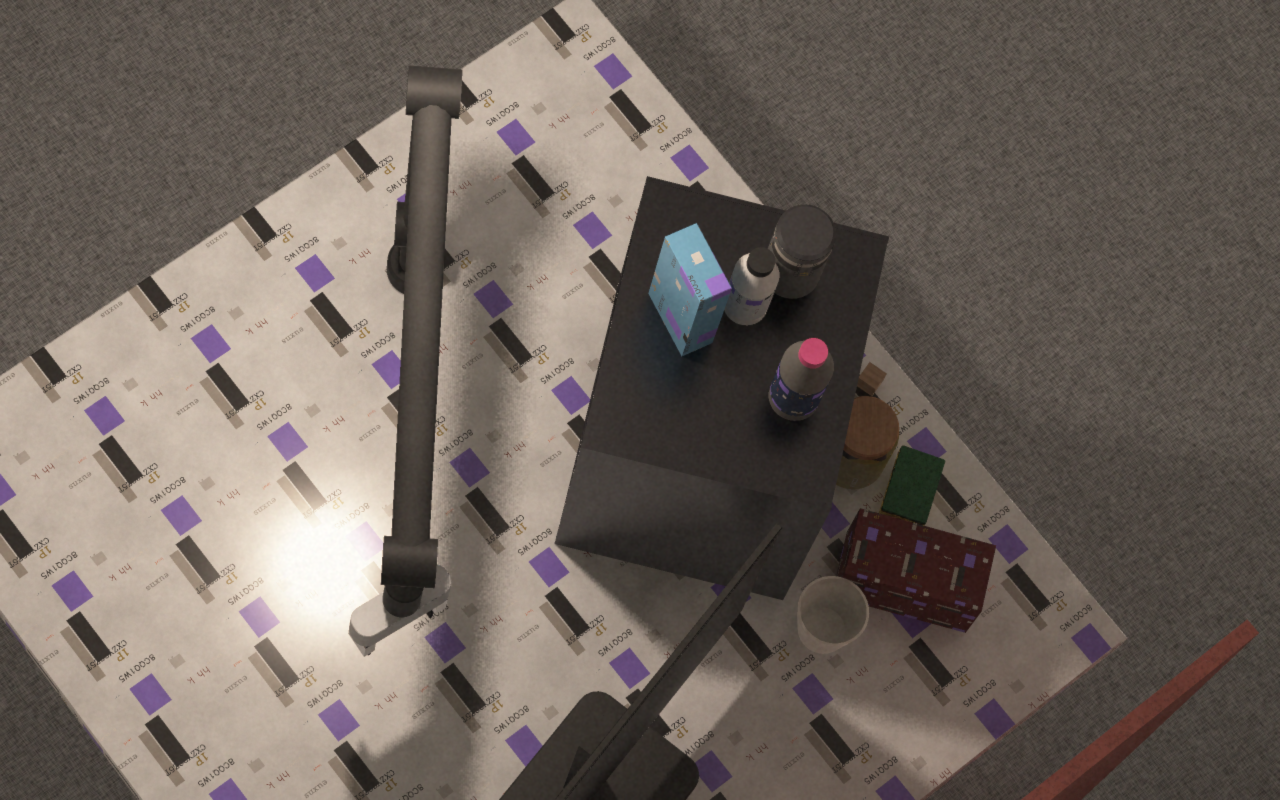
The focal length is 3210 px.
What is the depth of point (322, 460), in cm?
384.9
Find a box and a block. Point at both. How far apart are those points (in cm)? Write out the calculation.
Box: at (917, 569), depth ≈ 378.0 cm
Block: at (871, 378), depth ≈ 393.1 cm
Gap across the image ≈ 23.0 cm
Depth gap = 393.1 − 378.0 = 15.1 cm
Total distance = √(gap across the image² + depth gap²) = √(23.0² + 15.1²) = 27.5 cm
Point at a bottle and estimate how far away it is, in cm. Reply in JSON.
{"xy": [752, 286], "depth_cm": 348.4}
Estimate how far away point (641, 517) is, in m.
3.682
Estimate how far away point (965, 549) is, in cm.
379.5
